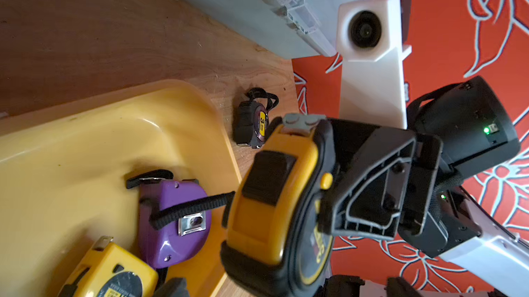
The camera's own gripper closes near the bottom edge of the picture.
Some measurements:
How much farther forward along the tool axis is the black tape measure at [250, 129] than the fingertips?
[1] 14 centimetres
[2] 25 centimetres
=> 2
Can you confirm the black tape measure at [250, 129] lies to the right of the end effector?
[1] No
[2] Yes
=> 1
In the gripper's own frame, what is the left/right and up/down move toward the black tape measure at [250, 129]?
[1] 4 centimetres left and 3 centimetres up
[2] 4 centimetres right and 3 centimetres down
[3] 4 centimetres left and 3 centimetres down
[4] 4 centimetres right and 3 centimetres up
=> 3
